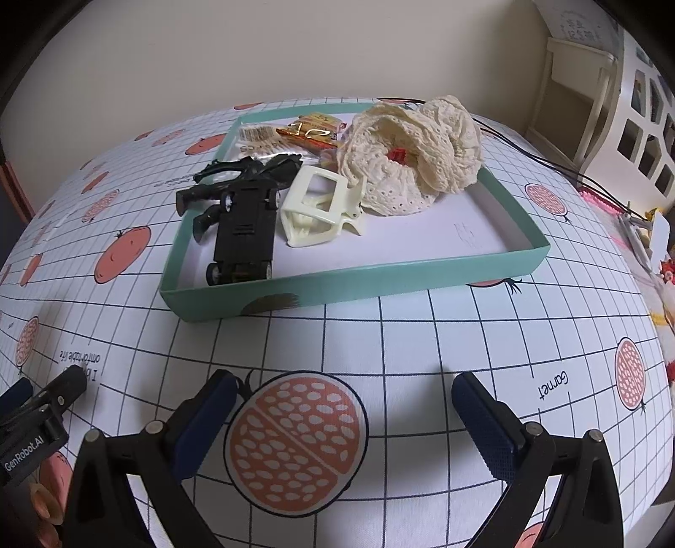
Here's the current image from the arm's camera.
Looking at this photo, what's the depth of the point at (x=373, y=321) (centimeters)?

13.2 cm.

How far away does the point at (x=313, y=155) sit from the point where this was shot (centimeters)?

20.1 cm.

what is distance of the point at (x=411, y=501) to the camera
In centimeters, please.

8.2 cm.

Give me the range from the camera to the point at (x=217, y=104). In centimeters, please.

39.6 cm.

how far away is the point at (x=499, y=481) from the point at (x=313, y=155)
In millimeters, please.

261 mm.

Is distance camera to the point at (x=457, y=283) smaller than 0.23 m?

Yes.

